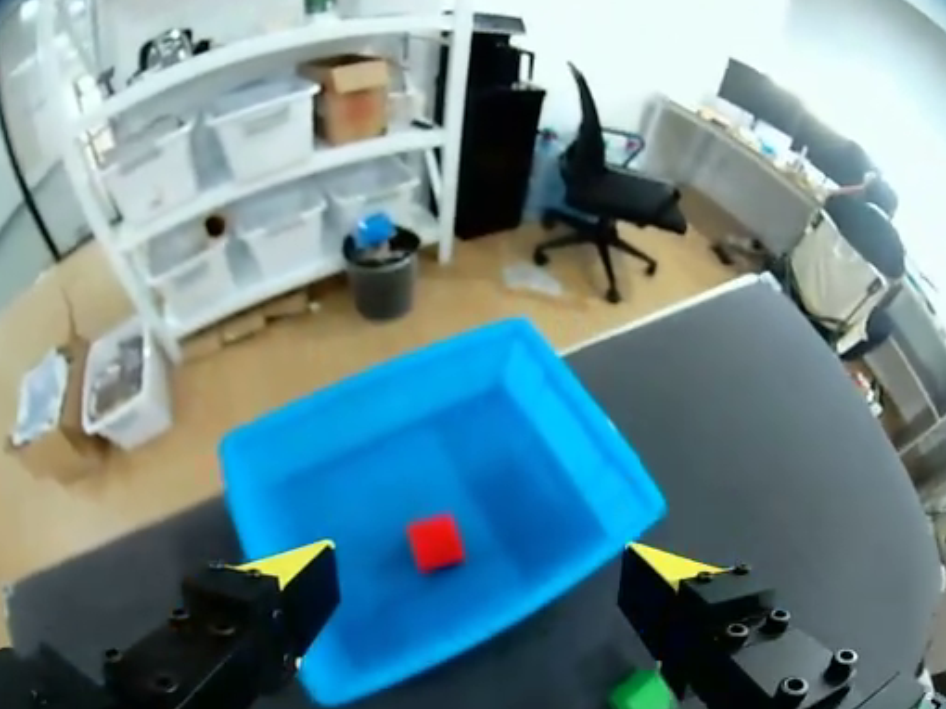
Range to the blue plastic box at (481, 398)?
Roughly 31.9cm.
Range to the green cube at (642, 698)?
Roughly 18.5cm.
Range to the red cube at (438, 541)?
Roughly 22.9cm.
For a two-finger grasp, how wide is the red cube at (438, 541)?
Looks like 3.0cm.
